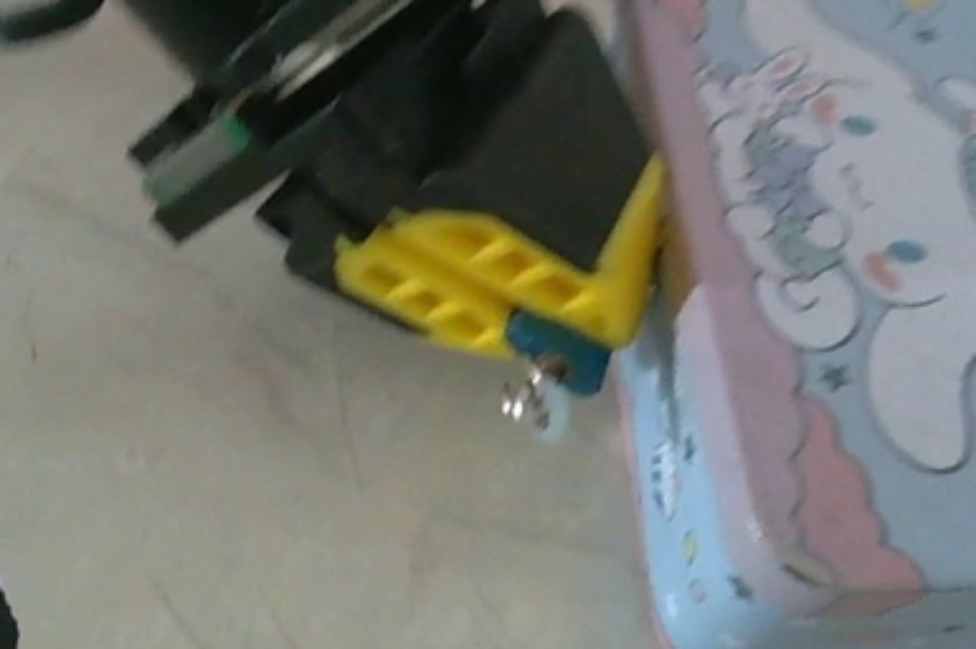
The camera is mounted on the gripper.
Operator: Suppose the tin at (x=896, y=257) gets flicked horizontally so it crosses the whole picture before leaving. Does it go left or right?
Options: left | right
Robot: left
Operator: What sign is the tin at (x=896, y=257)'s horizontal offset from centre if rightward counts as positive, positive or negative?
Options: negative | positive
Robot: positive
